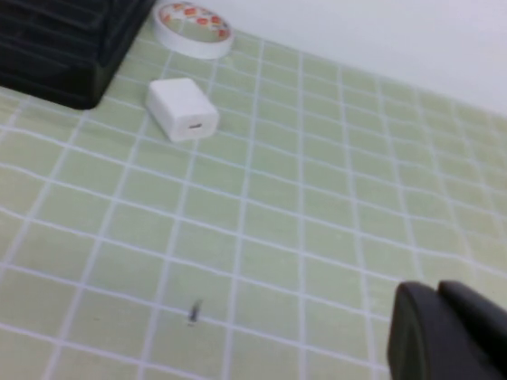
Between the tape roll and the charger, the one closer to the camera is the charger.
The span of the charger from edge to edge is 5.2 cm.
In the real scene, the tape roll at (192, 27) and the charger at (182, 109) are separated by 21.4 cm, point to point.
